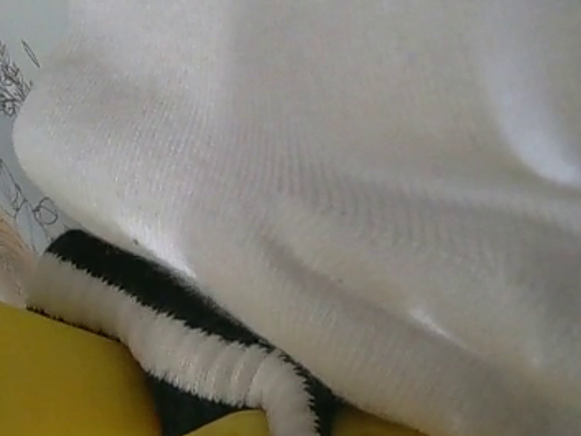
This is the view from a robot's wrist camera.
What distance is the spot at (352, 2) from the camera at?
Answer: 0.07 m
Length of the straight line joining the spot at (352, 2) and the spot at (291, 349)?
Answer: 0.04 m
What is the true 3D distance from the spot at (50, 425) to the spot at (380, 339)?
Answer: 0.05 m
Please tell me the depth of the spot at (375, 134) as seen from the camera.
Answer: 0.07 m
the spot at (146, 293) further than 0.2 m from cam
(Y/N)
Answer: N
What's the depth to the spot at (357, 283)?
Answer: 0.08 m
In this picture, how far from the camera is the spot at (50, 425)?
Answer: 0.09 m
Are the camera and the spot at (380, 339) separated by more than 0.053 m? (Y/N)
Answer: Y
